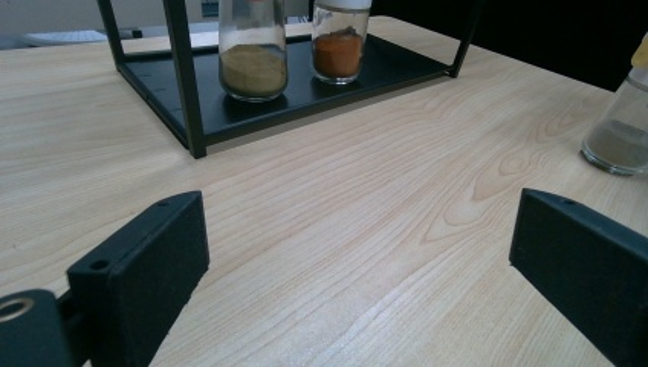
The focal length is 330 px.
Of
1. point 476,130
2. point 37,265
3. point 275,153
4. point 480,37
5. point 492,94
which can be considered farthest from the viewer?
point 480,37

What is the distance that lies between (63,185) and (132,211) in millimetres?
65

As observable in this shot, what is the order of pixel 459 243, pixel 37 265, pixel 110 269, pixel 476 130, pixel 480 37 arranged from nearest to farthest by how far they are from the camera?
pixel 110 269
pixel 37 265
pixel 459 243
pixel 476 130
pixel 480 37

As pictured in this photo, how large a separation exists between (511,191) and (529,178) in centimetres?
4.0

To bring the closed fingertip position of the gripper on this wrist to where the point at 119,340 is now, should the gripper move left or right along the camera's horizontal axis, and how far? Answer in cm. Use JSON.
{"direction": "left", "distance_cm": 4.6}

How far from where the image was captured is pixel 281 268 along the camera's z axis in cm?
22.2

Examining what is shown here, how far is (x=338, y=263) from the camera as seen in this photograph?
0.753 feet

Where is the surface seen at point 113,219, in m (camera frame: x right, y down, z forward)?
(-0.152, 0.025, 0.238)

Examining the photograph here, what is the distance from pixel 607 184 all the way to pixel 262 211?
35.4 cm

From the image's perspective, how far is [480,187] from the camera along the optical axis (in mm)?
316

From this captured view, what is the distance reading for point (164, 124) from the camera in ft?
1.123

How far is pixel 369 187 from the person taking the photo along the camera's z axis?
0.981 feet

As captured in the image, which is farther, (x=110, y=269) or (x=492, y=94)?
(x=492, y=94)

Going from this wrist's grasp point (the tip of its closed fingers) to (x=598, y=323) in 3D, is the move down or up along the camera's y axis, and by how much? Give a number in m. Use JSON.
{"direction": "down", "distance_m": 0.023}

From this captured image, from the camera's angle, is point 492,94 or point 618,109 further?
point 492,94

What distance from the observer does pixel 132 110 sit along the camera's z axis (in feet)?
1.170

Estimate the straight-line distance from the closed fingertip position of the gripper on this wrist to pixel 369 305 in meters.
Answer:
0.117

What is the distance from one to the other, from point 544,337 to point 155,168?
0.313 m

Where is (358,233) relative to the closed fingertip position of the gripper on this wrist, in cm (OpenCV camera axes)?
(1.6, 3.0, 14.0)

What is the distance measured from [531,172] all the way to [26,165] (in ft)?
1.534

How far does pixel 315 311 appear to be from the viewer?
0.200m

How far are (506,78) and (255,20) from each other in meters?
0.455

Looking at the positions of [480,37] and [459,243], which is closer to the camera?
[459,243]

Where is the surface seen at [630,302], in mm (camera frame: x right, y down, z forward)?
(61, 23, 65)

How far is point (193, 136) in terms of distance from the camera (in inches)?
11.27

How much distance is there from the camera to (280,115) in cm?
35.5

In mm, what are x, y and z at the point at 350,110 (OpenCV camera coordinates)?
(33, -90, 410)
